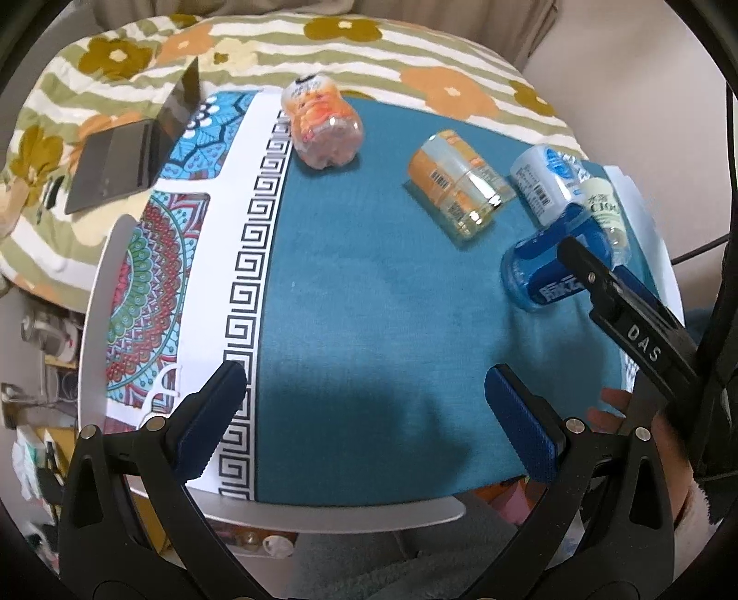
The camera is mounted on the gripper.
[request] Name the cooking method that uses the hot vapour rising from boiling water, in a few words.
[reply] steaming
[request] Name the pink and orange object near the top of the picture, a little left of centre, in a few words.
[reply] a small drink bottle
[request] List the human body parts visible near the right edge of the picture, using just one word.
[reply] Hand
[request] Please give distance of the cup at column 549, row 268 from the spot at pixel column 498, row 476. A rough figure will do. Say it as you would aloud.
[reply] Seventeen centimetres.
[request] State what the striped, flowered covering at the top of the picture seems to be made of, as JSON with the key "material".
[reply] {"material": "fabric"}
